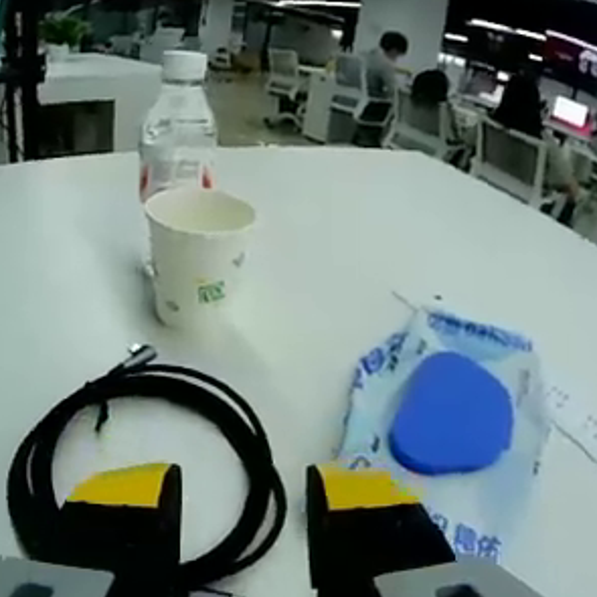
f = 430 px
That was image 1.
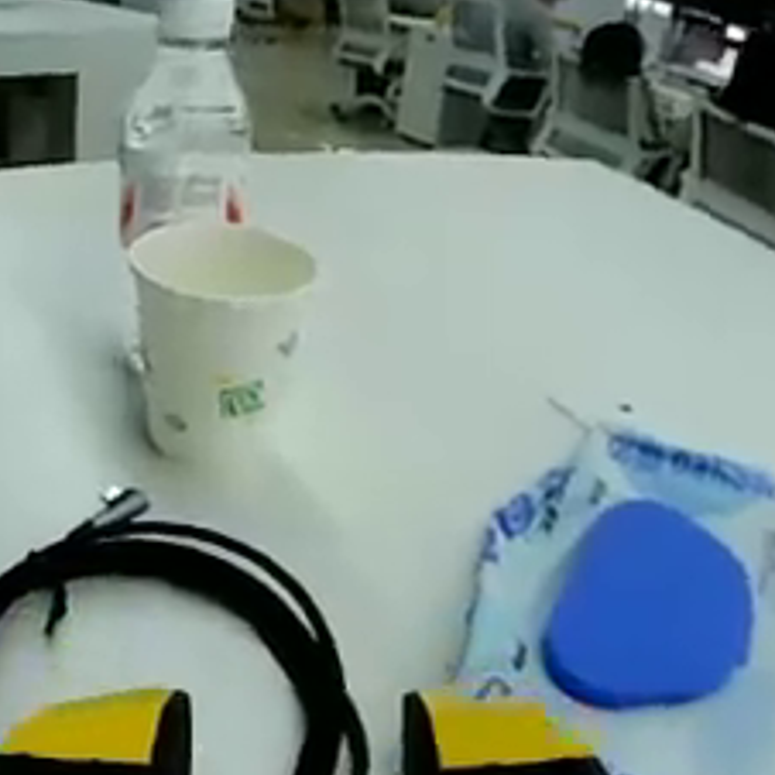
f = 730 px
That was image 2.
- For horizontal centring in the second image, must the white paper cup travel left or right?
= right
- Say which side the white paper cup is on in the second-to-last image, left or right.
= left
